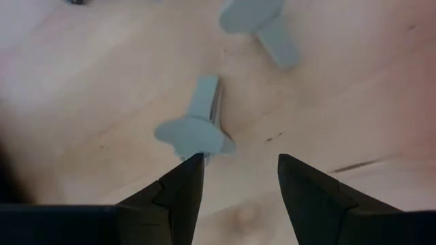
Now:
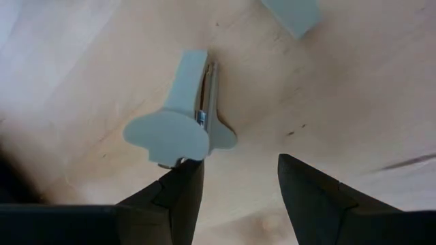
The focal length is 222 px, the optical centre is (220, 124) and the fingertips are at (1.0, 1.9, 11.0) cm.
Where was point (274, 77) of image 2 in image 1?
[262, 96]
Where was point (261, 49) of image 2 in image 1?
[255, 76]
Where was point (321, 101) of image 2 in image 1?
[294, 117]
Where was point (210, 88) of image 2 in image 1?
[217, 104]
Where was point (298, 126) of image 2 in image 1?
[276, 134]
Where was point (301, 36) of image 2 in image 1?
[285, 69]
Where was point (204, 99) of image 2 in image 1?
[213, 111]
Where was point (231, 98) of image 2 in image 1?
[229, 110]
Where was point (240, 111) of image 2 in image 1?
[235, 121]
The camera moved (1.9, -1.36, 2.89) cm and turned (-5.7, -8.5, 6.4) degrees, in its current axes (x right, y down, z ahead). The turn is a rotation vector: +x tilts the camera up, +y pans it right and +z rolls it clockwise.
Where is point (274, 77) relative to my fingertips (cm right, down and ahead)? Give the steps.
Same point in image 1: (262, 96)
Lens distortion: small
Without the rotation = (262, 96) rotated by (5.7, 8.5, -6.4) degrees = (294, 65)
Disparity in x = 294 − 274 = 20 px
Pixels from centre = 294 − 220 = 74 px
Depth = (focal length × move right − pixels from centre × move ahead) ÷ disparity = (222 × 1.9 − 74 × 2.89) ÷ 20 = (421.8 − 213.86) ÷ 20 = 207.94 ÷ 20 = 10.4 cm
Right of the camera = (x − centre x) × depth ÷ focal length = (274 − 220) × 10.4 ÷ 222 = 2.5 cm
Down from the camera = (y − centre y) × depth ÷ focal length = (77 − 124) × 10.4 ÷ 222 = -2.2 cm
Offset = (right, down, depth) − fingertips = (2.5, -2.2, 10.4) − (1.0, 1.9, 11.0) = (1.5, -4.1, -0.6) cm
Between the fingers? no
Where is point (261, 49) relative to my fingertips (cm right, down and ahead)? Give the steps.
Same point in image 1: (255, 76)
Lens distortion: small
Without the rotation = (255, 76) rotated by (5.7, 8.5, -6.4) degrees = (284, 44)
Disparity in x = 284 − 261 = 23 px
Pixels from centre = 284 − 220 = 64 px
Depth = (focal length × move right − pixels from centre × move ahead) ÷ disparity = (222 × 1.9 − 64 × 2.89) ÷ 23 = (421.8 − 184.96) ÷ 23 = 236.84 ÷ 23 = 10.3 cm
Right of the camera = (x − centre x) × depth ÷ focal length = (261 − 220) × 10.3 ÷ 222 = 1.9 cm
Down from the camera = (y − centre y) × depth ÷ focal length = (49 − 124) × 10.3 ÷ 222 = -3.5 cm
Offset = (right, down, depth) − fingertips = (1.9, -3.5, 10.3) − (1.0, 1.9, 11.0) = (0.9, -5.4, -0.7) cm
Between the fingers? no
